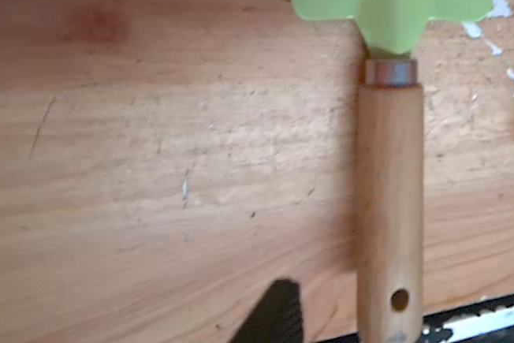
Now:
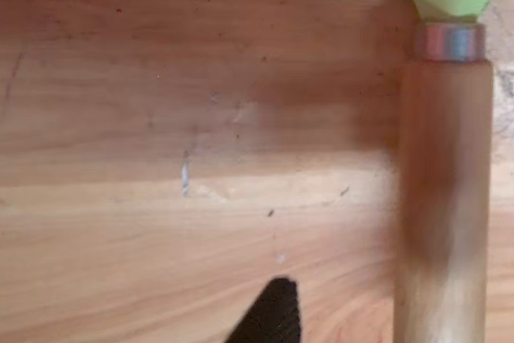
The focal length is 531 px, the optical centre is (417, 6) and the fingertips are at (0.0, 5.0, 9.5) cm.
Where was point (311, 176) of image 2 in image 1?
[285, 181]
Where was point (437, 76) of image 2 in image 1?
[385, 97]
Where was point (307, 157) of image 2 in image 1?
[283, 167]
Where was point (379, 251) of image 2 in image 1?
[337, 236]
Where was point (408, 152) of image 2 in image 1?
[364, 155]
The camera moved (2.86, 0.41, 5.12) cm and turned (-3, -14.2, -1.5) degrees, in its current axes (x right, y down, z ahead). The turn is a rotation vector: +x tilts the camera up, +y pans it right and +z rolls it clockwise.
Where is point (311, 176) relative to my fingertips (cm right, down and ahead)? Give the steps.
Same point in image 1: (285, 181)
Lens distortion: small
Without the rotation = (285, 181) rotated by (3, 14.2, 1.5) degrees = (416, 144)
Disparity in x = 416 − 311 = 105 px
Pixels from centre = 416 − 417 = -1 px
Depth = (focal length × move right − pixels from centre × move ahead) / disparity = (531 × 2.86 − (-1) × 5.12) / 105 = (1518.66 − (-5.12)) / 105 = 1523.78 / 105 = 14.5 cm
Right of the camera ≈ -2.9 cm
Down from the camera ≈ 4.4 cm
From the fingertips = (right, down, depth) − fingertips = (-2.9, 4.4, 14.5) − (0.0, 5.0, 9.5) = (-2.9, -0.6, 5.0) cm
Between the fingers? no
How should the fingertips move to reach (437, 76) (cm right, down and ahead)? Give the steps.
Same point in image 1: (385, 97)
Lens distortion: small
Without the rotation = (385, 97) rotated by (3, 14.2, 1.5) degrees = (516, 71)
Disparity in x = 516 − 437 = 79 px
Pixels from centre = 516 − 417 = 99 px
Depth = (focal length × move right − pixels from centre × move ahead) / disparity = (531 × 2.86 − 99 × 5.12) / 79 = (1518.66 − 506.88) / 79 = 1011.78 / 79 = 12.8 cm
Right of the camera = (x − centre x) × depth / focal length = (437 − 417) × 12.8 / 531 = 0.5 cm
Down from the camera = (y − centre y) × depth / focal length = (76 − 6) × 12.8 / 531 = 1.7 cm
From the fingertips = (right, down, depth) − fingertips = (0.5, 1.7, 12.8) − (0.0, 5.0, 9.5) = (0.5, -3.3, 3.3) cm
Between the fingers? no
